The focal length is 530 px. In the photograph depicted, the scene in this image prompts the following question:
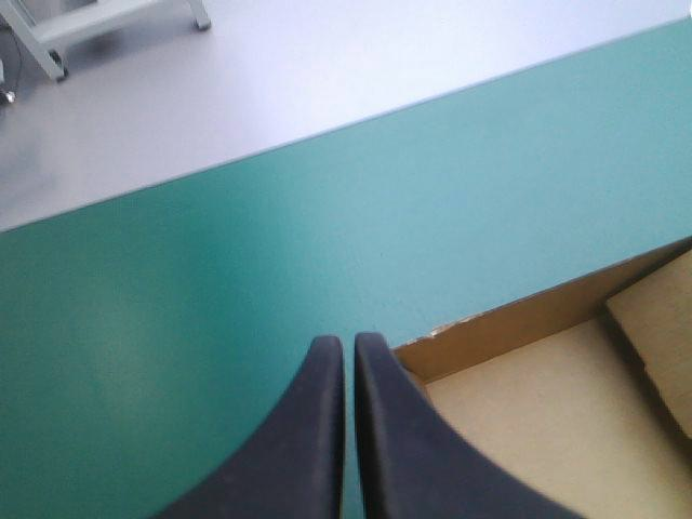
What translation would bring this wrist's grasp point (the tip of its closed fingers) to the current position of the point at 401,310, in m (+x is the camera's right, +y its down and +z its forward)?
(0.049, 0.035, 0.332)

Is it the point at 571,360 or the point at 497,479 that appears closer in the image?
the point at 497,479

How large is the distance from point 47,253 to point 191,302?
6.74 inches

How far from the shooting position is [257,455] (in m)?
0.073

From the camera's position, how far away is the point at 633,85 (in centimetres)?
54.0

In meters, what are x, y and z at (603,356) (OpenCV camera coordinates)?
(0.229, 0.108, 0.471)

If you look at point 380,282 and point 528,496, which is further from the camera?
point 380,282

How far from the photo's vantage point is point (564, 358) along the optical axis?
474mm

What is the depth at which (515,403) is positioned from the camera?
1.509 feet

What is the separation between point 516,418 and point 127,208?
1.396 ft

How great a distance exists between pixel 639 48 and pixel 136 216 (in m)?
0.553

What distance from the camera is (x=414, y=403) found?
0.086 meters

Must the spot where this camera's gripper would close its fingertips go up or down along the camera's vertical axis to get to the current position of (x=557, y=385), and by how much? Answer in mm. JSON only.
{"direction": "down", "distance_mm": 100}

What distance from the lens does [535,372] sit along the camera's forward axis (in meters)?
0.471

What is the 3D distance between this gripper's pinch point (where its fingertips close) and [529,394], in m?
0.393

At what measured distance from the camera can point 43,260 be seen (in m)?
0.542

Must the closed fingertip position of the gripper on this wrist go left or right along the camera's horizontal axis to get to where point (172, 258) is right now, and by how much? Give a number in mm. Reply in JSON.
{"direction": "left", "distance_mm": 166}

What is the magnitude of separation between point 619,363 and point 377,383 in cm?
45.0

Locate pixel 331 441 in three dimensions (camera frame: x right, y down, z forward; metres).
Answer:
(-0.002, 0.030, 0.078)

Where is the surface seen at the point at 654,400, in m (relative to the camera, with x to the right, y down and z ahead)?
(0.260, 0.140, 0.450)

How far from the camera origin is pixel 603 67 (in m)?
0.561

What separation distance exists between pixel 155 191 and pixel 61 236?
0.103m

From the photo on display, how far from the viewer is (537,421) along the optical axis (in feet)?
1.481

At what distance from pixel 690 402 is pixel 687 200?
0.183 meters

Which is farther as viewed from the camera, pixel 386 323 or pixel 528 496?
pixel 386 323
